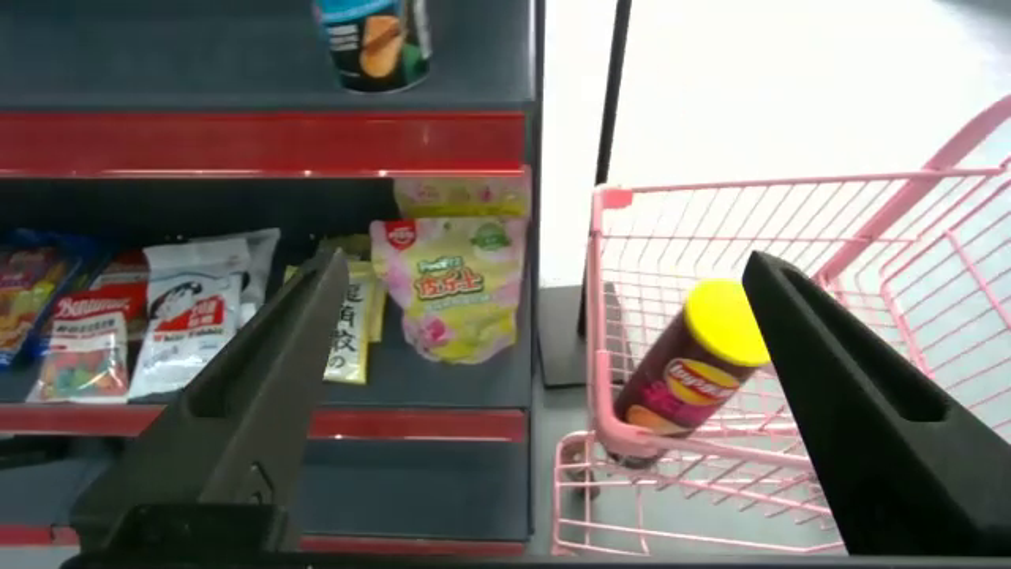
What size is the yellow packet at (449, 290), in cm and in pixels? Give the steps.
Physical size ≈ 15.4 cm
Endpoints: (389, 290), (520, 290)
Size in pixels = 520 - 389 = 131 px
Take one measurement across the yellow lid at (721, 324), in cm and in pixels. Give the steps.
Physical size ≈ 6.1 cm
Endpoints: (705, 282), (737, 364)
Size in pixels = √((737 - 705)² + (364 - 282)²) = 88 px
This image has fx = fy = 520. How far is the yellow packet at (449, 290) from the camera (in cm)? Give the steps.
Distance from the camera = focal length × physical size / size in pixels = 520 × 15.4 / 131 = 61.1 cm
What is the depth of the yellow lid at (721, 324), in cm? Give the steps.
Distance from the camera = focal length × physical size / size in pixels = 520 × 6.1 / 88 = 36.0 cm
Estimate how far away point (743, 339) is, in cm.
33.6
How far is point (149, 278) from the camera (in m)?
0.75
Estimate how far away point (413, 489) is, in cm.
96.6
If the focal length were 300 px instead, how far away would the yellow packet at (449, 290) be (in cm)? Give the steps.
Distance from the camera = focal length × physical size / size in pixels = 300 × 15.4 / 131 = 35.3 cm
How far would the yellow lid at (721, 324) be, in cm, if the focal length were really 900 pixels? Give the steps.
Distance from the camera = focal length × physical size / size in pixels = 900 × 6.1 / 88 = 62.4 cm
